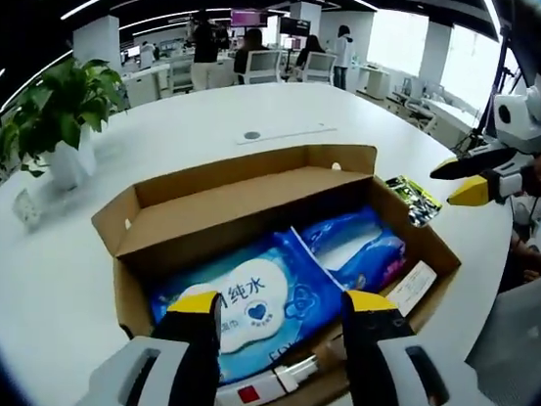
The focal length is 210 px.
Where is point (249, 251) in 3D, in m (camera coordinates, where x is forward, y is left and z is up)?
(0.197, 0.020, -0.047)

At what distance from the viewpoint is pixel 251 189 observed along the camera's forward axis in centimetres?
26.3

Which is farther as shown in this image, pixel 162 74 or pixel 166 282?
pixel 162 74

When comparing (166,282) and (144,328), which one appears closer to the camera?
(144,328)

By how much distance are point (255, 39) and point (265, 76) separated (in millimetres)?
547

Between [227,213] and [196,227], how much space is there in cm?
3.3

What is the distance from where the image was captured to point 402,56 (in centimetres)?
320.6

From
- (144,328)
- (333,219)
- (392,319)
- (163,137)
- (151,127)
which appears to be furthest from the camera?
(151,127)

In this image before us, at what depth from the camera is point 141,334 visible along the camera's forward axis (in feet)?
0.367

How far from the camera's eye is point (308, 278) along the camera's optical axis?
17.3 centimetres

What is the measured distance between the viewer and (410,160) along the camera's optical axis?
0.446 metres

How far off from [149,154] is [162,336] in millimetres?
469

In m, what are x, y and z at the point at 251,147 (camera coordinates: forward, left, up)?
(0.440, 0.041, 0.121)

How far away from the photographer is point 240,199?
230 mm

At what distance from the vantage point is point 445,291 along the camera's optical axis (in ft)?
0.394

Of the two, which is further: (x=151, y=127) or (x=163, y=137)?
(x=151, y=127)

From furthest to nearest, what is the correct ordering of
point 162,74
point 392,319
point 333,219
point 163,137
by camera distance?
point 162,74, point 163,137, point 333,219, point 392,319

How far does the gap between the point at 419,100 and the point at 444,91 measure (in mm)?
1012

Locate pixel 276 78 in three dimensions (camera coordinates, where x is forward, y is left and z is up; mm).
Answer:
(2444, -57, 1679)

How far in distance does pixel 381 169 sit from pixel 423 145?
32.4 centimetres

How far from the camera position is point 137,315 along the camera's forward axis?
0.123 m

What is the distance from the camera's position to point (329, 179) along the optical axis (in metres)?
0.243

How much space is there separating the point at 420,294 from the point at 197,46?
9.468ft
